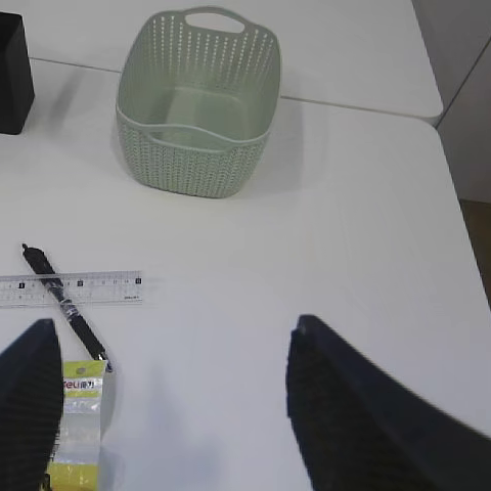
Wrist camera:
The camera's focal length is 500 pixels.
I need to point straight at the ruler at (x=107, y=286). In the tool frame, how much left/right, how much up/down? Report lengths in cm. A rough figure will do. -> 5 centimeters left, then 16 centimeters down
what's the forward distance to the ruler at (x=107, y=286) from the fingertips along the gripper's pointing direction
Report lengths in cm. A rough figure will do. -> About 28 centimeters
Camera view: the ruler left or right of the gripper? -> Left
